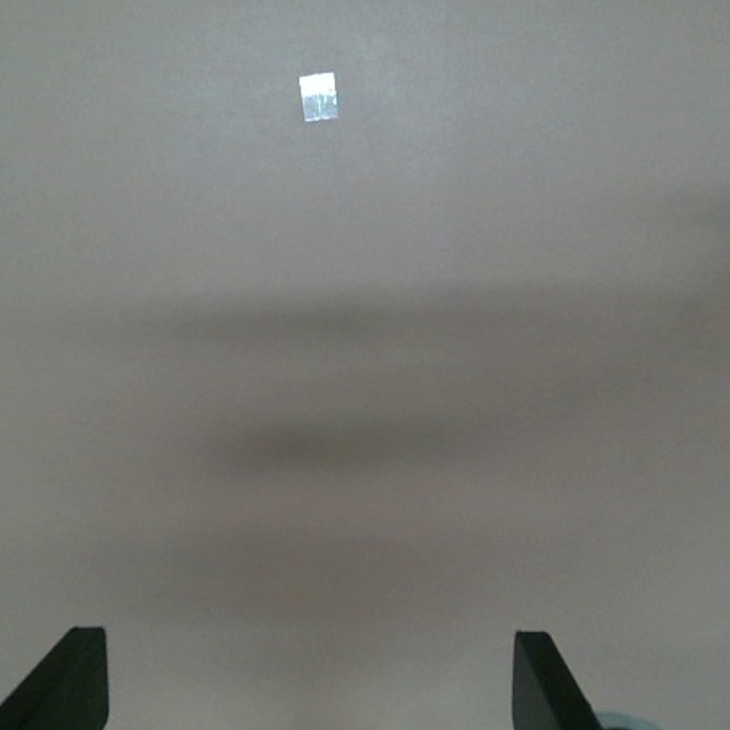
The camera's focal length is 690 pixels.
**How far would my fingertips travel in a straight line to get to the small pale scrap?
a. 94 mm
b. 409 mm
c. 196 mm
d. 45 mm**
b

